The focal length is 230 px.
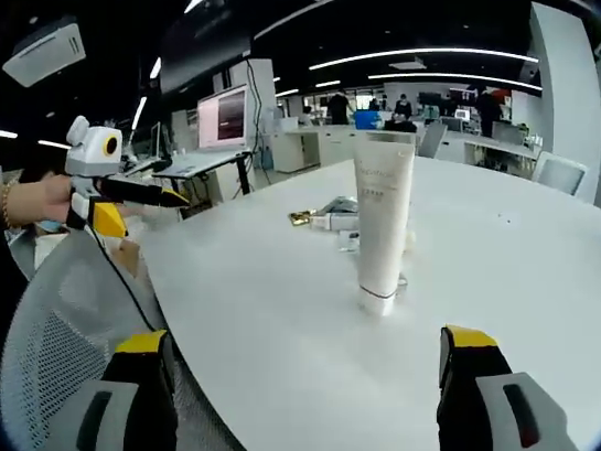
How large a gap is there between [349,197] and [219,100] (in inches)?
24.81

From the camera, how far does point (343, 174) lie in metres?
0.81

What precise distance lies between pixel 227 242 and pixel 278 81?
18.301 ft

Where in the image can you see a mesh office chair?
(78, 330)

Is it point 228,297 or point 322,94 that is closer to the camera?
point 228,297

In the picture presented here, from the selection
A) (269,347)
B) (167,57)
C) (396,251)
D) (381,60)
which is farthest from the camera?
(381,60)

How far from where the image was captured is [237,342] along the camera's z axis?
0.773 ft

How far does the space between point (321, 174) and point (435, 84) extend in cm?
617.2

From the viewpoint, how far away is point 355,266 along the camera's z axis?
13.27 inches

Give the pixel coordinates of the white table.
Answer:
(529, 253)

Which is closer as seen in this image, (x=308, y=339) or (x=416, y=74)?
(x=308, y=339)

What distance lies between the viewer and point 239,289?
0.32 m

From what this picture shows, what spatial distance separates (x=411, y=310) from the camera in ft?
0.80

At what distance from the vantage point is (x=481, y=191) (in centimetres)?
54.8

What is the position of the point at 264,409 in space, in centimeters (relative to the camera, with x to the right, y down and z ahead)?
(-3.4, 16.5, 15.9)

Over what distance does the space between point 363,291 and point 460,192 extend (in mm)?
526

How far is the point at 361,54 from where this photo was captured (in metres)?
4.15

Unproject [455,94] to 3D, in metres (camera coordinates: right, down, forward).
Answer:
(3.278, -2.830, 3.563)

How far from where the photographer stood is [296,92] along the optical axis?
494.1 centimetres

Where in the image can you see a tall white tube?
(381,223)
